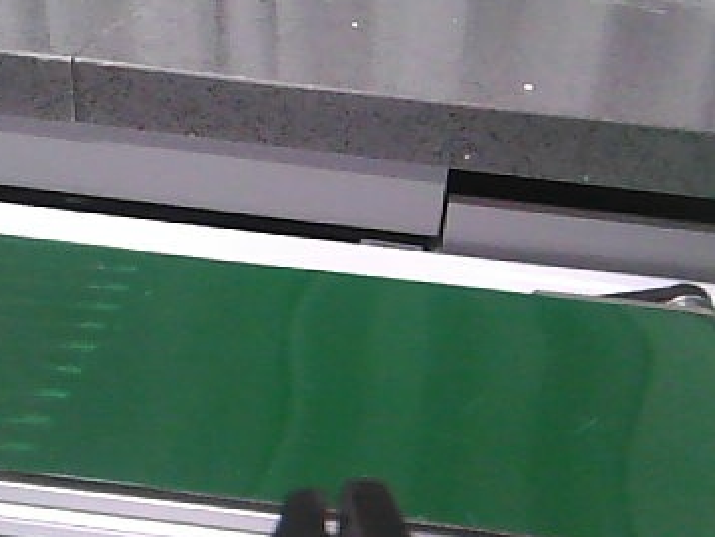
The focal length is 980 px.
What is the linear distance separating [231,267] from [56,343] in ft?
0.280

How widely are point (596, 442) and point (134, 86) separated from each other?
34.7cm

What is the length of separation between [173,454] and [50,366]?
63 millimetres

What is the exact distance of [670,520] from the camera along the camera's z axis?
285mm

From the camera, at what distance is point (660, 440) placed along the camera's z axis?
320mm

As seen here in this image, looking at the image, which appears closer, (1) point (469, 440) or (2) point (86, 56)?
(1) point (469, 440)

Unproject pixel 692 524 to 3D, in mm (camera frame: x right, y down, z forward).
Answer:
(96, 73, 284)

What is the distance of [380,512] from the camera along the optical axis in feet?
0.340

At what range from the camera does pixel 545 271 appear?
585 mm

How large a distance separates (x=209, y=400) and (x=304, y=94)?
0.889 feet

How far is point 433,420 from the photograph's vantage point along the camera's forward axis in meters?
0.317

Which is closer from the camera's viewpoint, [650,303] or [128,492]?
[128,492]

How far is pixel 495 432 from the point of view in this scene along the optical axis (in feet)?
1.032

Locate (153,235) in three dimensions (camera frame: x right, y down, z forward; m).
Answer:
(-0.119, -0.019, 0.569)

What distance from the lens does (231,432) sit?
301 mm

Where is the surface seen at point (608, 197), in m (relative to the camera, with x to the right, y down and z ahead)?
(0.149, -0.042, 0.587)

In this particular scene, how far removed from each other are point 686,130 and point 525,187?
3.75 inches

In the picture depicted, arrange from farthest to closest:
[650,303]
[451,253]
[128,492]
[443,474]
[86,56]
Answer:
[451,253], [86,56], [650,303], [443,474], [128,492]

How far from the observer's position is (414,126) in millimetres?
550

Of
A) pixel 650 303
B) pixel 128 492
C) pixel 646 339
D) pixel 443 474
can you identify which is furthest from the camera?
pixel 650 303

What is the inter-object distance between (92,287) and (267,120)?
0.209m

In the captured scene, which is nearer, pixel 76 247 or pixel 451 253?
pixel 76 247

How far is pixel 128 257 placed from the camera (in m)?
0.396
